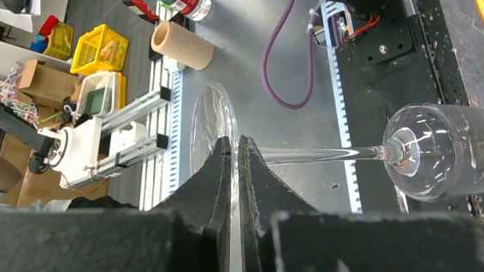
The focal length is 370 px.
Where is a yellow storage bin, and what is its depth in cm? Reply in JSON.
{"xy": [101, 50], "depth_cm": 279.9}
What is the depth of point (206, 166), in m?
0.108
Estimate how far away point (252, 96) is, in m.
0.626
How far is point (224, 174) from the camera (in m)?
0.101
